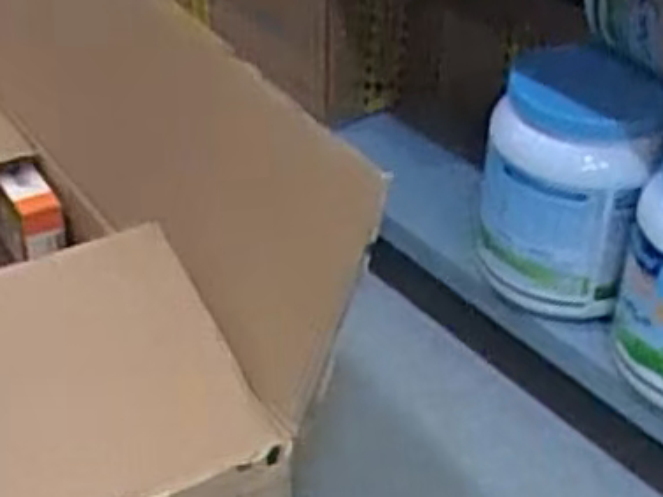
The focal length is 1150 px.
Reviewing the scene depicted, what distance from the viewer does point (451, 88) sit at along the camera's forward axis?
1191 mm

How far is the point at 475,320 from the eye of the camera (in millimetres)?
999

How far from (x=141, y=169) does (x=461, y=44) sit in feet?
1.15

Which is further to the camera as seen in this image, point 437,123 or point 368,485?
point 437,123

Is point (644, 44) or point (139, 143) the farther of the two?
point (139, 143)

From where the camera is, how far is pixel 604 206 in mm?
828

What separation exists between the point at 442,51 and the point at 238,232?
12.20 inches

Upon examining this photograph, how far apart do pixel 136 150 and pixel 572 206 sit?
1.305 ft

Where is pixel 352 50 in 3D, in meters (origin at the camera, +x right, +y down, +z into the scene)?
(0.022, -0.203, 1.174)

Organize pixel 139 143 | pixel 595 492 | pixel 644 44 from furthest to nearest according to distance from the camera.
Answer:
1. pixel 139 143
2. pixel 595 492
3. pixel 644 44

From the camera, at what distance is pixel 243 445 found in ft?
2.07

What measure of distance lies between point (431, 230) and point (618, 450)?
0.859 ft

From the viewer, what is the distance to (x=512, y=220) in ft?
2.89

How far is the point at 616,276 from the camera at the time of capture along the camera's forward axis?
2.805 ft

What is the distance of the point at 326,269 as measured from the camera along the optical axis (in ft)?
3.36

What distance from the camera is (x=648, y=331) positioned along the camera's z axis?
79.6 centimetres

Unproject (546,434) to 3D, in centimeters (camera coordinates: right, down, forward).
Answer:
(18.0, 15.6, 95.4)

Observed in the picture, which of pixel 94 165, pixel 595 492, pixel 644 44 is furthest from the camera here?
pixel 94 165

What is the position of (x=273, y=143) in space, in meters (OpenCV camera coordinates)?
(-0.045, -0.082, 0.890)

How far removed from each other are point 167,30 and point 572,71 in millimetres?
303

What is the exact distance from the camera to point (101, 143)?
3.485 ft

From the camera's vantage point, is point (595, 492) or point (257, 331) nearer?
point (595, 492)

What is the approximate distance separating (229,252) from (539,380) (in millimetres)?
299
